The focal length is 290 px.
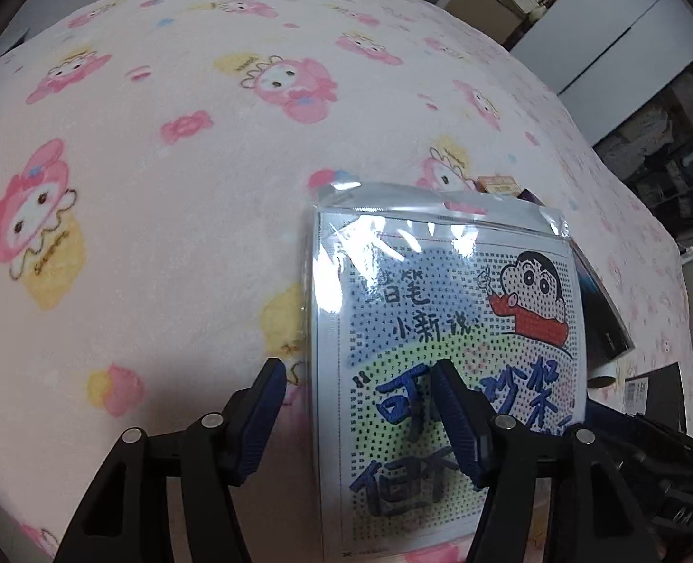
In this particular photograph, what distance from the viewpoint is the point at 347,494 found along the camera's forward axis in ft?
0.30

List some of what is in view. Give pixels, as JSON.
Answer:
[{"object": "flat clear-wrapped cartoon bead kit", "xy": [453, 332]}, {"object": "white cabinet", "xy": [609, 42]}, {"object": "label", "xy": [636, 395]}]

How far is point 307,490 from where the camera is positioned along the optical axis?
100mm

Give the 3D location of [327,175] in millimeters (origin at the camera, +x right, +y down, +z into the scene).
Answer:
(-11, -61, 159)

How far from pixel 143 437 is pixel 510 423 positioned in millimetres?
108

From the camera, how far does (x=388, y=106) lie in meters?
0.21

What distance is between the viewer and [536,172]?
30.6 cm

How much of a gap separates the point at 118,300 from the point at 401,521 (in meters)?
0.15

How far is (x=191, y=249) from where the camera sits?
4.55 inches

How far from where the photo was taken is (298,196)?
14.6 cm

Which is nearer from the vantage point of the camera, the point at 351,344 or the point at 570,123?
the point at 351,344

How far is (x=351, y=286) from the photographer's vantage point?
4.59 inches

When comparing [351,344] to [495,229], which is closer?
[351,344]

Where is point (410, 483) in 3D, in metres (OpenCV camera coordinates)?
(0.026, 0.082, 0.096)

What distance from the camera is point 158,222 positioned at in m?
0.11

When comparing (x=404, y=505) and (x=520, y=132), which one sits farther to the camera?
(x=520, y=132)

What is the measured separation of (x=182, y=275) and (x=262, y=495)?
0.10 meters
